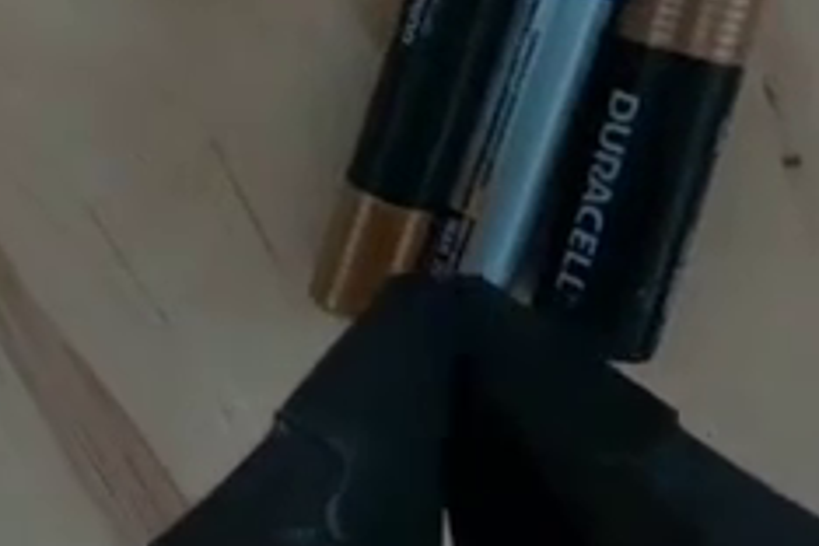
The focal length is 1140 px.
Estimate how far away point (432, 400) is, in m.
0.077
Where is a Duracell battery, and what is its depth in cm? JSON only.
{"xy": [460, 5], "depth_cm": 11.4}
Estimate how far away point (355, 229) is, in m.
0.119
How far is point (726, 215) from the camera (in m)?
0.128
